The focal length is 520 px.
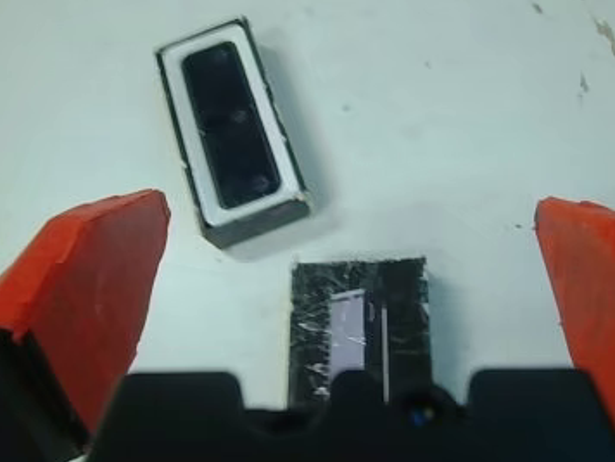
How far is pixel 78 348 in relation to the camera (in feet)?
0.293

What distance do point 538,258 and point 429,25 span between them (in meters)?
0.140

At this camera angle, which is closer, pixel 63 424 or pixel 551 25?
pixel 63 424

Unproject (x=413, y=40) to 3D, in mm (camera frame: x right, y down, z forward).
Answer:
(57, -102, 279)

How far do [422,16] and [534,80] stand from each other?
2.81 inches

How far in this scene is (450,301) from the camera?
226 mm

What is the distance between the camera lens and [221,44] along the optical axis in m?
0.269

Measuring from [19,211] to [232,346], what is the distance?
5.48 inches

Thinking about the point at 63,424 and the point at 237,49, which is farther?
the point at 237,49

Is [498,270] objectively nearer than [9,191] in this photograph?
Yes

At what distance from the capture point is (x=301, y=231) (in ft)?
0.841

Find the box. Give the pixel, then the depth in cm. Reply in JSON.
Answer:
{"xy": [287, 189], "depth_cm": 23.8}

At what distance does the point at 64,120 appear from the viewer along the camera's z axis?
1.004ft

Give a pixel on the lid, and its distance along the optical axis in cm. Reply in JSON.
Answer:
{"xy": [361, 331], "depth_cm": 21.2}

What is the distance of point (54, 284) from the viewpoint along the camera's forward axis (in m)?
0.085

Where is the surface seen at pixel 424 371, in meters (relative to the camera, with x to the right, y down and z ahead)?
(0.046, 0.055, 0.198)

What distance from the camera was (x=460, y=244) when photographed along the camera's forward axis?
234 mm

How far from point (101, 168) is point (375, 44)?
0.161 metres

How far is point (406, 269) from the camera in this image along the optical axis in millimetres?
216
